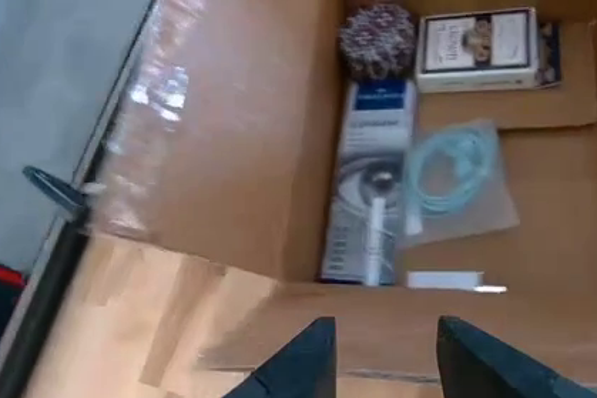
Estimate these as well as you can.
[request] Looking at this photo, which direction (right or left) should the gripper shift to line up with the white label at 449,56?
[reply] right
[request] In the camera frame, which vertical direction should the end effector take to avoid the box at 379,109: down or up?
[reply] down
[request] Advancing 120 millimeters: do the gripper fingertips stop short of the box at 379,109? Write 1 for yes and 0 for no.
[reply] 1
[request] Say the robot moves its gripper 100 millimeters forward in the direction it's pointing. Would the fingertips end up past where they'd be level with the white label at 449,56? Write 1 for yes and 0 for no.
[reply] 0
